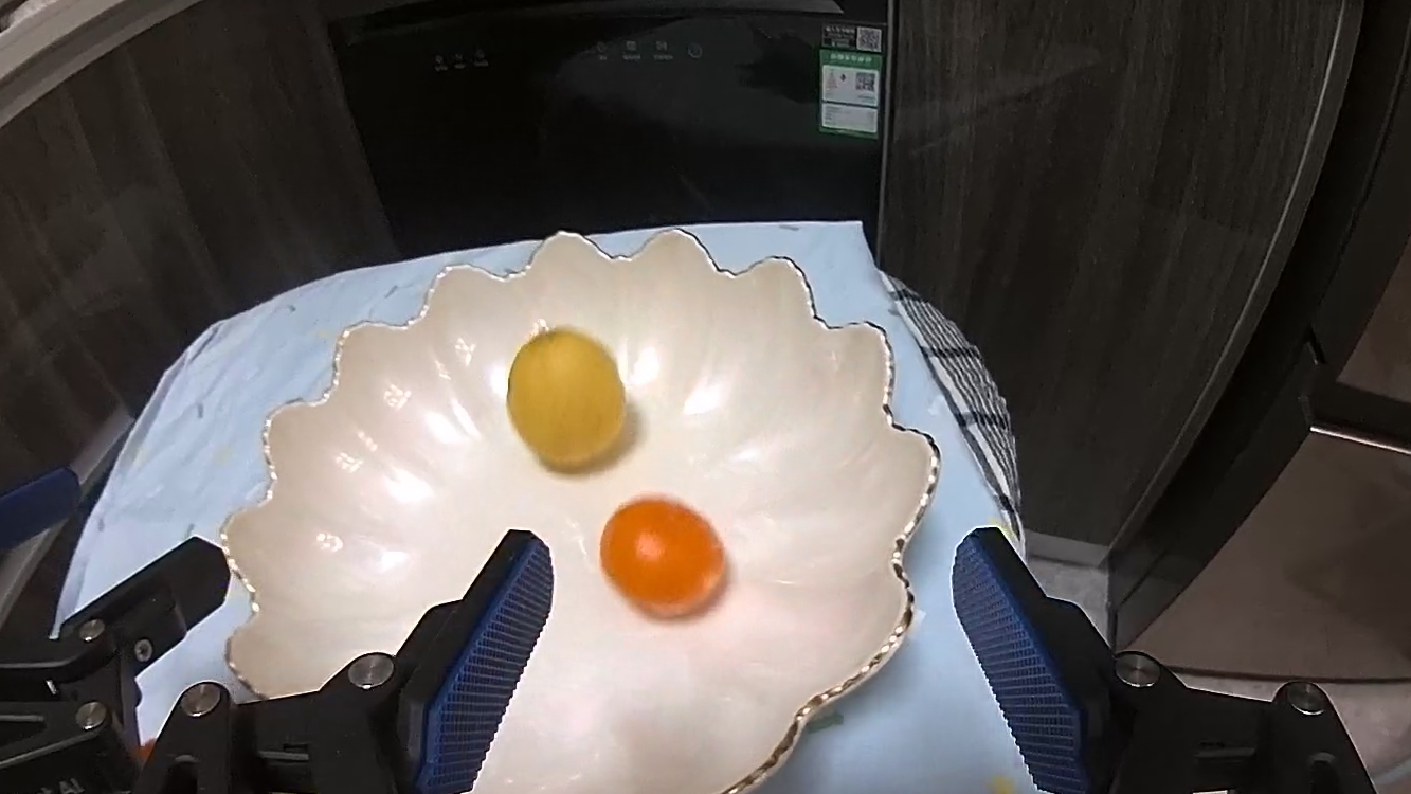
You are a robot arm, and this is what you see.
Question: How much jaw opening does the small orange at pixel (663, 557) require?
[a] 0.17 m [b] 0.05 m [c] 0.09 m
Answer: [b] 0.05 m

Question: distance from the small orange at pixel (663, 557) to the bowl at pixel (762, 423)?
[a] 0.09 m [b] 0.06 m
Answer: [a] 0.09 m

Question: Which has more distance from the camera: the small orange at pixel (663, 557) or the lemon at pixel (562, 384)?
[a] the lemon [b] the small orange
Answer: [a] the lemon

